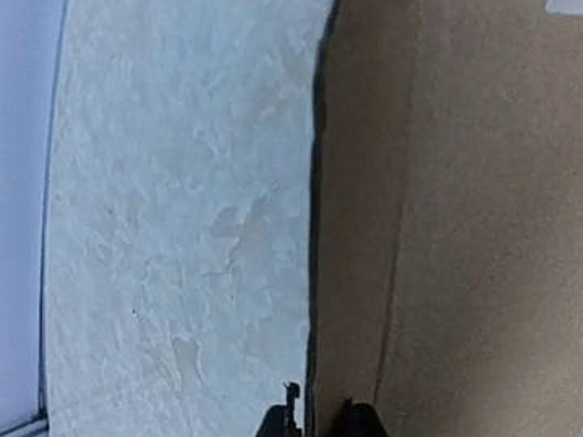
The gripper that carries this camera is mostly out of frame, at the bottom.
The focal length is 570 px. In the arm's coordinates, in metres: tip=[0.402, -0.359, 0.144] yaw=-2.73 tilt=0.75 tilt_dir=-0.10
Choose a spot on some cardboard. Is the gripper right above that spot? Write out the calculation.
Cardboard: at (531, 201)
Going straight down, the gripper lands at: (517, 266)
Offset right in the image ≈ 0.003 m
Offset up in the image ≈ 0.021 m
Image right, in the arm's axes = (cos(yaw), sin(yaw)) = (cos(-2.73), sin(-2.73)) = (-0.916, -0.400)
Image up, in the arm's axes = (-sin(yaw), cos(yaw)) = (0.400, -0.916)
Move = offset right × image right + offset up × image up = 0.003 × (-0.916, -0.400) + 0.021 × (0.400, -0.916) = (0.006, -0.020) m
Goal = tip + move = (0.402, -0.359) + (0.006, -0.020) = (0.408, -0.379) m
Length of the move = √(0.006² + (-0.020)²) = 0.021 m
Lined up (within 0.02 m)? 0.021 ≥ 0.02, so no
